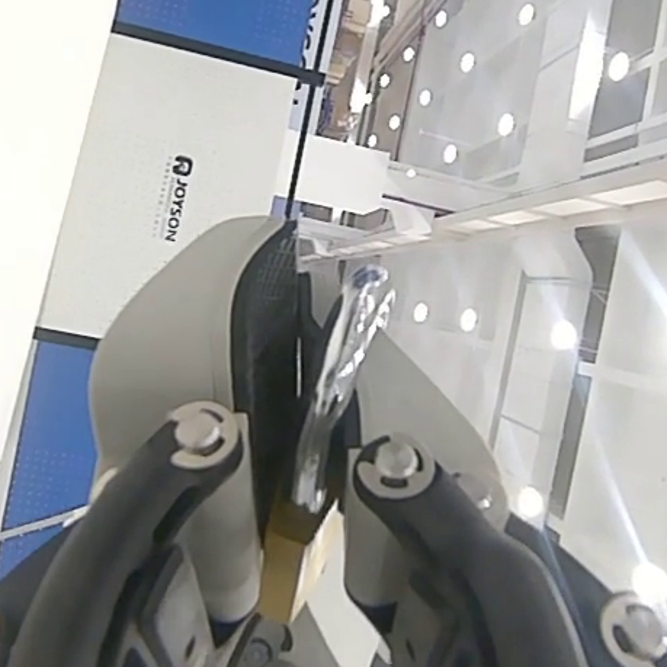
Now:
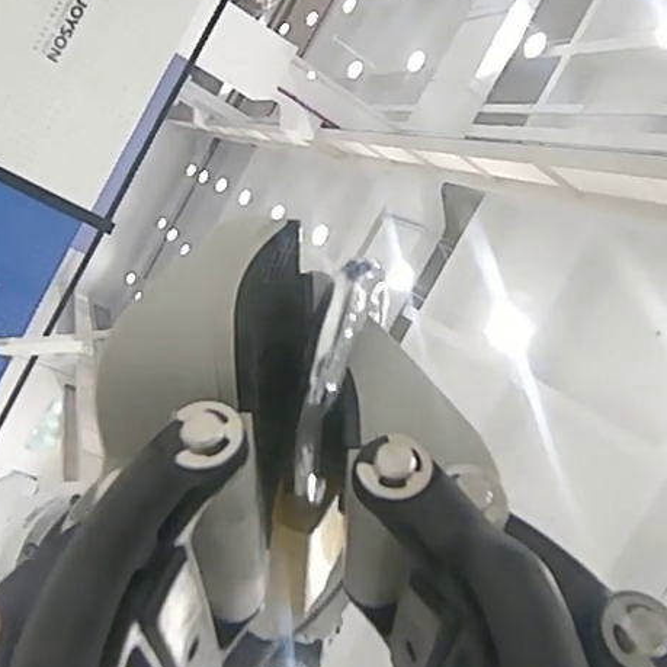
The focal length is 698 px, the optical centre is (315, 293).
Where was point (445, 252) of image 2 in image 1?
[601, 296]
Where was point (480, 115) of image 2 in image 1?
[588, 152]
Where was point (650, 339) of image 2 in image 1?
out of view
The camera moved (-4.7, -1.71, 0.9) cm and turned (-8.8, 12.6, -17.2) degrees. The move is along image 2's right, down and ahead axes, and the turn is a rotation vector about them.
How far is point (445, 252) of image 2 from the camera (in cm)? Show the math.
Same point in image 1: (601, 296)
Lens distortion: small
Corrected for the turn = (601, 296) rotated by (8.8, -12.6, 17.2) degrees = (439, 250)
Shift in x = 439 - 445 = -6 px, too small to triangulate
Depth ≈ 917.7 cm
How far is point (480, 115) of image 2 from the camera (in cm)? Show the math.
Same point in image 1: (588, 152)
Lens distortion: small
Corrected for the turn = (588, 152) rotated by (8.8, -12.6, 17.2) degrees = (474, 114)
Shift in x = 474 - 480 = -6 px, too small to triangulate
Depth ≈ 874.0 cm
